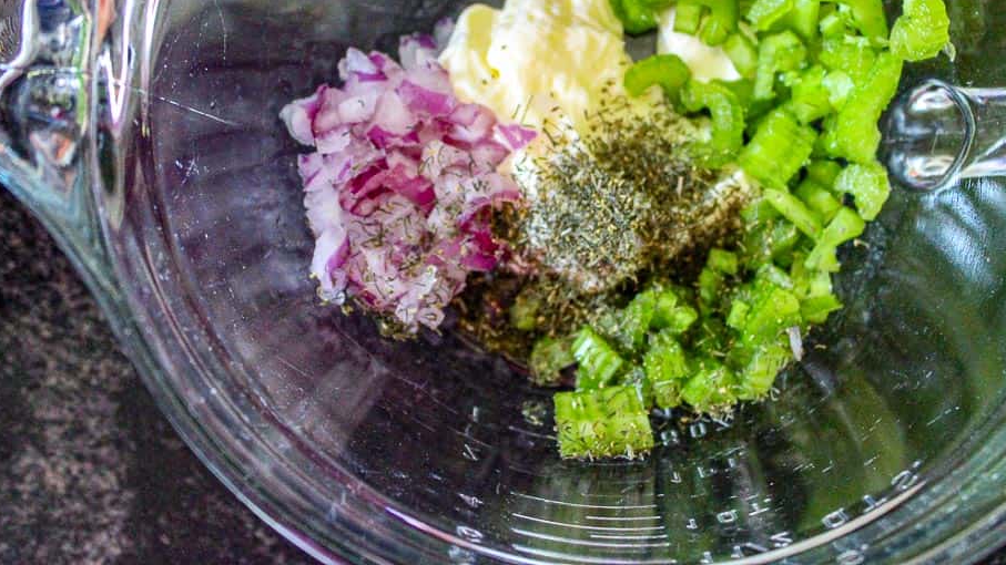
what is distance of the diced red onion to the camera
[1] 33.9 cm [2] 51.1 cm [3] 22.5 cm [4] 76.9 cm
1
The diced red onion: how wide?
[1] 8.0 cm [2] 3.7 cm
2
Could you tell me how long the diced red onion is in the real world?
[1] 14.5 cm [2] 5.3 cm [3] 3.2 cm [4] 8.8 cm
2
